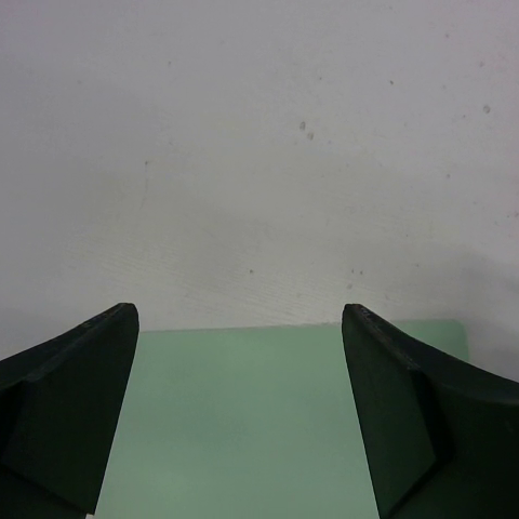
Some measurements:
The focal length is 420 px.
Input: Please report the distance between the lens and the green board seen at (238, 427).
Output: approximately 33.0 centimeters
